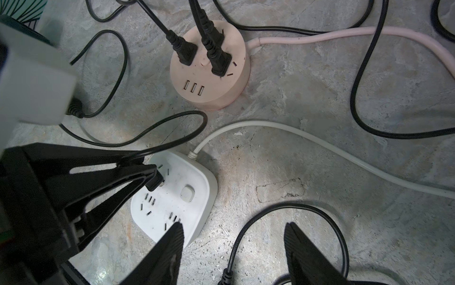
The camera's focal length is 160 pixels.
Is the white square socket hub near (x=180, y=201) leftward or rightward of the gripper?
left
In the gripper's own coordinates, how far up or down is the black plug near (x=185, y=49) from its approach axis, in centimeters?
9.4 cm up
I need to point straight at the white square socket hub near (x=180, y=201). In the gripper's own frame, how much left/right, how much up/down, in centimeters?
6.2 cm left / 5.8 cm down
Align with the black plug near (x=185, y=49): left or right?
left
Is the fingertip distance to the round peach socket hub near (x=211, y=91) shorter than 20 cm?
yes
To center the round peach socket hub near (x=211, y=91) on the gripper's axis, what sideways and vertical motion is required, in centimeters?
2.7 cm left / 5.0 cm up
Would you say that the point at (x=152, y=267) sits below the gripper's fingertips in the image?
yes
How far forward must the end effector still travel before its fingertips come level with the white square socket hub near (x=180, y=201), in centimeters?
roughly 7.9 cm
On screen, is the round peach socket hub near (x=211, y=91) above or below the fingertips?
above
